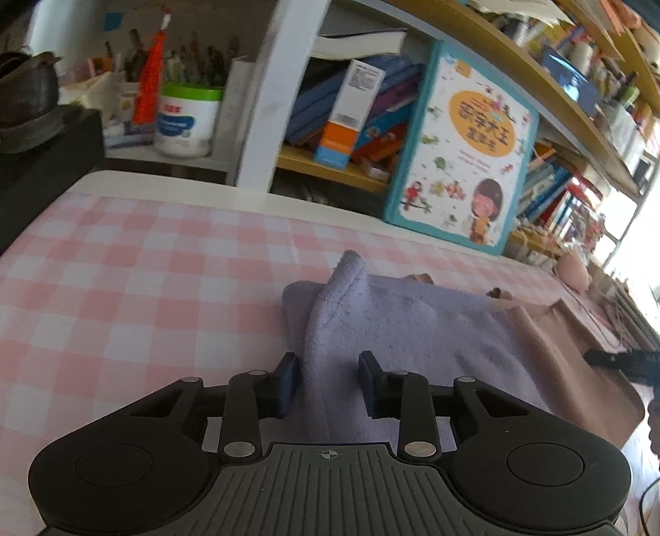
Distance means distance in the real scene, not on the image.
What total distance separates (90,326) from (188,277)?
0.255ft

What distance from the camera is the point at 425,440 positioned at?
0.205 ft

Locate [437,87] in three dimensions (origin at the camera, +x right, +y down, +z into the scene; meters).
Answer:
(0.143, -0.264, 0.334)

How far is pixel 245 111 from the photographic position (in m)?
0.326

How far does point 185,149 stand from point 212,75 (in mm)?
167

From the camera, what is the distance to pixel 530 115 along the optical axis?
386 mm

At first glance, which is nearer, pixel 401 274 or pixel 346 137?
pixel 401 274

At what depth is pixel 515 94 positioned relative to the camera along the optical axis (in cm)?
36.3

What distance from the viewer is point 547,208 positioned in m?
0.570

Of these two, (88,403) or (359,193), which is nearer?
(88,403)

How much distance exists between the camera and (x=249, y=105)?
12.39 inches

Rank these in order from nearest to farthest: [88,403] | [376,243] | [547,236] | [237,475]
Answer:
[237,475]
[88,403]
[376,243]
[547,236]

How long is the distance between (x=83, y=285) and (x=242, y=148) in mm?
240

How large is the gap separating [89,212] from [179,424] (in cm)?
25.3

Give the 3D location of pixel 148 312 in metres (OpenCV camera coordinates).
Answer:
(-0.109, 0.017, 0.160)

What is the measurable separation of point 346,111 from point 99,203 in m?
0.294

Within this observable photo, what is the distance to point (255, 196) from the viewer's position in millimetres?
331

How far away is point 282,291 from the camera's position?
21.9cm

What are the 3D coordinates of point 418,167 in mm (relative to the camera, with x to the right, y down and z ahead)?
(115, -154, 375)

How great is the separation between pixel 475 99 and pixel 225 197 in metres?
0.371

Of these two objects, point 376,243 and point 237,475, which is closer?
point 237,475

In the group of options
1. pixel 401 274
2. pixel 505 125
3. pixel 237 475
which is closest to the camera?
pixel 237 475

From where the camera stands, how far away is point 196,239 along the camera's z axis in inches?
9.15
